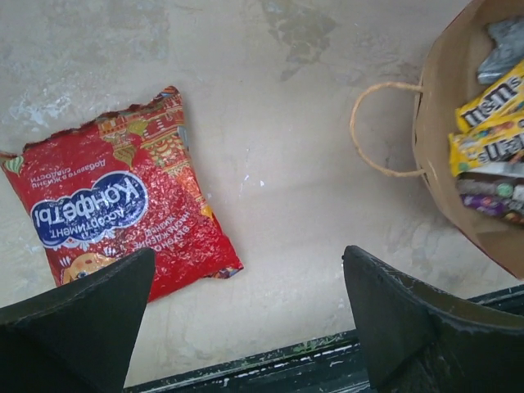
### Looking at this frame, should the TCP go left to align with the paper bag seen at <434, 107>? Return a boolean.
false

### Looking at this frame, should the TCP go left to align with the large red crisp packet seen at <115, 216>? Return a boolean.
true

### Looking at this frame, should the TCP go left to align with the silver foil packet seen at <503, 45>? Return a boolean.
false

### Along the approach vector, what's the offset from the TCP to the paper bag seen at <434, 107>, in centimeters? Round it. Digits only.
20

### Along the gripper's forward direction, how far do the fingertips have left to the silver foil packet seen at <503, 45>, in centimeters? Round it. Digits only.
28

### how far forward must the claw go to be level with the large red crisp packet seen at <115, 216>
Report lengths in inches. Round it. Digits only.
5

